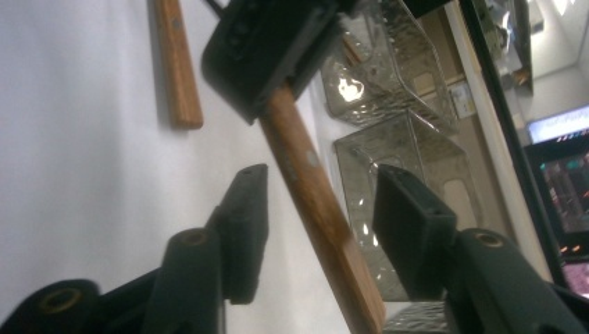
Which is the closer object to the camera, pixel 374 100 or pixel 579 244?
pixel 374 100

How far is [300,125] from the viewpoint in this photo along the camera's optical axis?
0.317 ft

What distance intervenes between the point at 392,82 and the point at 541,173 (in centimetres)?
171.0

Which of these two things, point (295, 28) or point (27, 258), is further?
point (27, 258)

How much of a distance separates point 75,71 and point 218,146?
0.078m

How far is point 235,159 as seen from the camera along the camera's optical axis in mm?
191

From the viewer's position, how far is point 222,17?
0.085m

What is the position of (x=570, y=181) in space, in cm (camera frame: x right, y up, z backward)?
(134.6, -7.1, -146.1)

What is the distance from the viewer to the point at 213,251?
63 mm

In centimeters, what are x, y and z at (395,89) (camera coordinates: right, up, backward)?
(8.9, 6.8, -26.5)

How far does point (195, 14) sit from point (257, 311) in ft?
0.619

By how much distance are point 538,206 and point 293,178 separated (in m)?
1.187

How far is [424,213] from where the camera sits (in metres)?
0.071

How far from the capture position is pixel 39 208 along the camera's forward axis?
109 millimetres

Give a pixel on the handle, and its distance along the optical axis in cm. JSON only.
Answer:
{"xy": [313, 209], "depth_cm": 9.3}

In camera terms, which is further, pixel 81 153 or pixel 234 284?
pixel 81 153

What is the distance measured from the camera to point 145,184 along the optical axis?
14.2 centimetres

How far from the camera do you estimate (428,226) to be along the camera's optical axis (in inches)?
2.74
